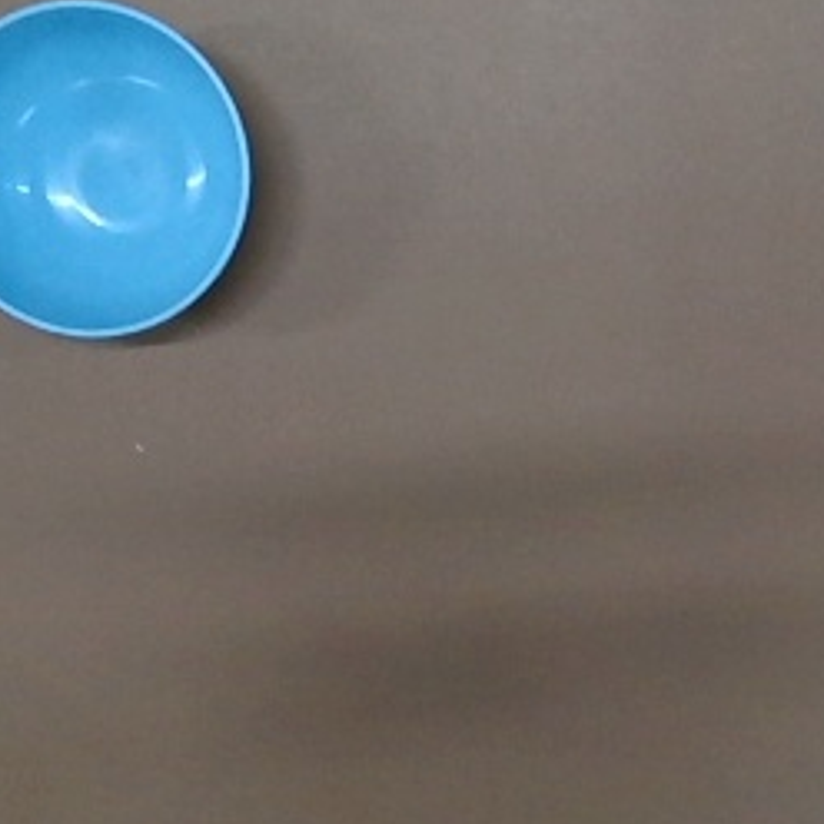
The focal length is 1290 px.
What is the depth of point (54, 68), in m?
0.536
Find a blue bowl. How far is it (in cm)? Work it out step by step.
Pixel: (88, 177)
Endpoints: (86, 1), (86, 337)
Span in the image = 337 - 1 = 336 px
Actual span ≈ 13.6 cm
Depth = focal length · actual span / span in the image = 1290 · 13.6 / 336 = 52.2 cm
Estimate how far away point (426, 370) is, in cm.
58.1
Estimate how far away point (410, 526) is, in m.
0.594
